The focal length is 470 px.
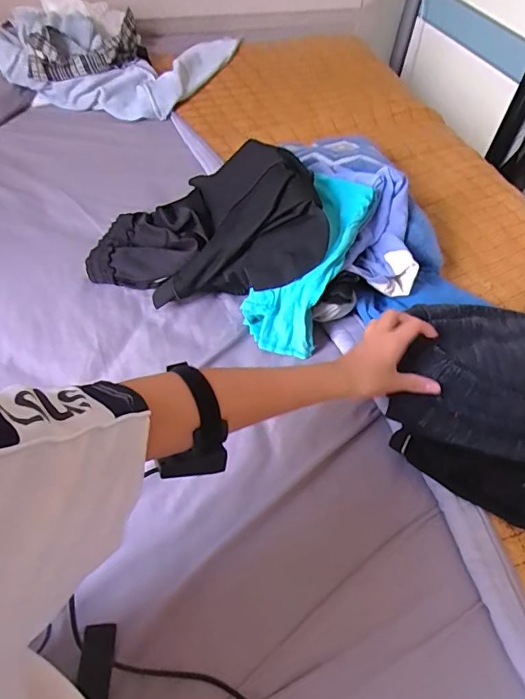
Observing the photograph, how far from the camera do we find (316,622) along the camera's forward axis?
0.511m

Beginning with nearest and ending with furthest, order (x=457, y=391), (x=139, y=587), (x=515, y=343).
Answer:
(x=139, y=587)
(x=457, y=391)
(x=515, y=343)

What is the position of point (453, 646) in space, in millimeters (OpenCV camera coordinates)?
(202, 315, 501)

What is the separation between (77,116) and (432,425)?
102.0cm

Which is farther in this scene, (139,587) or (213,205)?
(213,205)

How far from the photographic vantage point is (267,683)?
480 millimetres

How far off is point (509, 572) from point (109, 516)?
0.470 m

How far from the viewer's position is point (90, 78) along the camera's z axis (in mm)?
1080

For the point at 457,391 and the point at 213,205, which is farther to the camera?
the point at 213,205

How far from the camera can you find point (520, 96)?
1.505m

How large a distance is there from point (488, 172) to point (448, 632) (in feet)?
3.134

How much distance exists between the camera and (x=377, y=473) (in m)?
0.613

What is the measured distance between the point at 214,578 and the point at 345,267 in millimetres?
453

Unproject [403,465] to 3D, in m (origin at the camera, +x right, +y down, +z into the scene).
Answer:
(0.185, 0.152, 0.621)

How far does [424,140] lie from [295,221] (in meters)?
0.625

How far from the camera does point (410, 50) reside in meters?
1.887

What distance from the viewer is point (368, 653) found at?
0.498 metres

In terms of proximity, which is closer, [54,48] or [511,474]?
[511,474]

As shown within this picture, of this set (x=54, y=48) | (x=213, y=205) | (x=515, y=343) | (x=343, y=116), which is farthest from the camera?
(x=343, y=116)

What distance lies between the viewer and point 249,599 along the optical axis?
0.519 m

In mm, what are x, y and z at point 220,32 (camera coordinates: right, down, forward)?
(-124, -949, 1425)

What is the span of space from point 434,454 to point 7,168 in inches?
36.04

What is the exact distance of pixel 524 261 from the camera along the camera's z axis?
2.920ft
